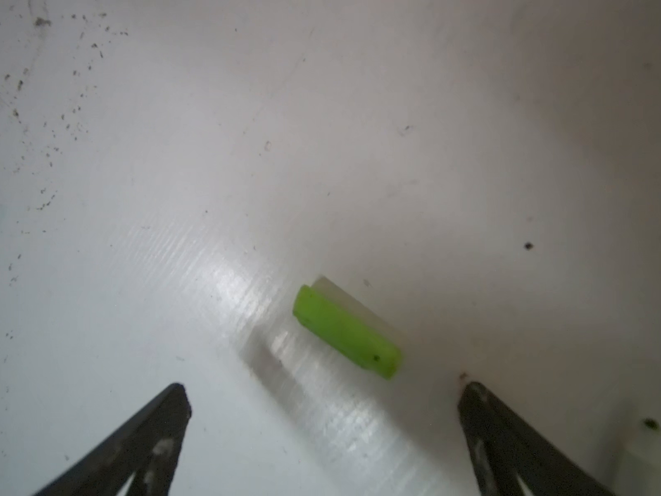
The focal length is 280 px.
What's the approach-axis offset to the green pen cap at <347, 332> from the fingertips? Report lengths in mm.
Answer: 14 millimetres ahead.
